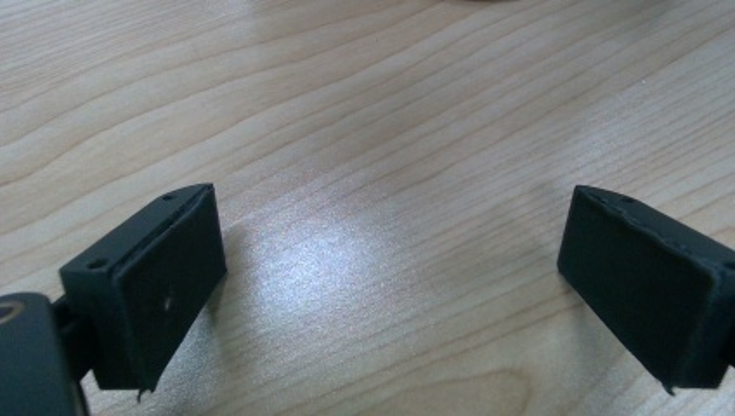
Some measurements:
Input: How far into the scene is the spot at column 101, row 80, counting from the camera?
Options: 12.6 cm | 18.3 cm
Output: 12.6 cm
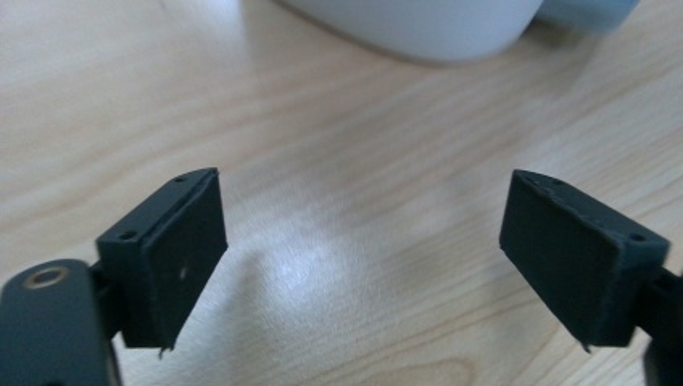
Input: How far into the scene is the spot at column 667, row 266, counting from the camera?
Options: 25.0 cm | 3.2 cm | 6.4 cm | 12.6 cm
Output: 12.6 cm
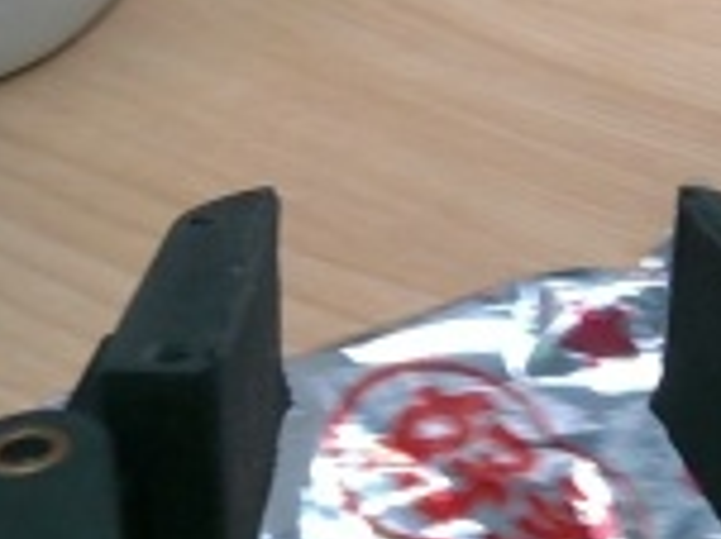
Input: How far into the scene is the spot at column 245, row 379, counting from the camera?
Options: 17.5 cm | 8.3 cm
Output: 8.3 cm
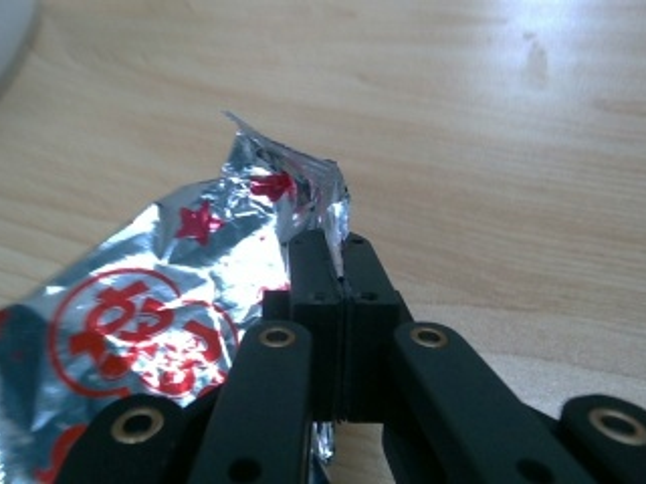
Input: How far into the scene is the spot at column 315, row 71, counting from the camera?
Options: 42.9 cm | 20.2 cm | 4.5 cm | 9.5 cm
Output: 20.2 cm
